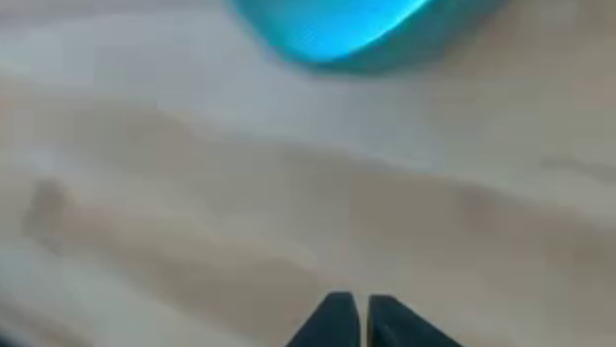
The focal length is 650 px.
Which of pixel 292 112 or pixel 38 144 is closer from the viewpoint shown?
pixel 292 112

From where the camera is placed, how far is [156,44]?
23.0cm

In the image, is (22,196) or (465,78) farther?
(22,196)

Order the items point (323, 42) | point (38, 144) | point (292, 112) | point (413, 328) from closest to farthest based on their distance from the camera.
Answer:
point (413, 328) → point (323, 42) → point (292, 112) → point (38, 144)

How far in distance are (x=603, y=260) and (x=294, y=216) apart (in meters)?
0.091

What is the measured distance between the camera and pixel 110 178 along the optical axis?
252 millimetres

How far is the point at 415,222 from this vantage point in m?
0.180

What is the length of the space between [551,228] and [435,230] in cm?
3.1

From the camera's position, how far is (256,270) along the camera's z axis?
216mm

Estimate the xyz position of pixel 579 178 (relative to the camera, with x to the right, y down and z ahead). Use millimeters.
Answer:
(65, 1, 155)

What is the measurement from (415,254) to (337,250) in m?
0.026

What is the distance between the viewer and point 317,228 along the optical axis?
0.655 feet

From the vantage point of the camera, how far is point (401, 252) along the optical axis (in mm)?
184

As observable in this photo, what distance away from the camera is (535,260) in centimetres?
16.2

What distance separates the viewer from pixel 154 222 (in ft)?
0.791

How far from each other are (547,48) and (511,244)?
0.161 ft

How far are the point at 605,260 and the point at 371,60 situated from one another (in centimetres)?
7.3

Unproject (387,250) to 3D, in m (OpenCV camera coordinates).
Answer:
(0.023, 0.022, 0.187)

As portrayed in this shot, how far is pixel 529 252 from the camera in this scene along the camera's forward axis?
0.536 ft

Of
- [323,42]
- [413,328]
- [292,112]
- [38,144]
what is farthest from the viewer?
[38,144]

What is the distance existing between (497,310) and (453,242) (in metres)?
0.021

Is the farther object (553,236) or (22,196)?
(22,196)

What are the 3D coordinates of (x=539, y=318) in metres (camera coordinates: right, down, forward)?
(0.059, 0.037, 0.164)
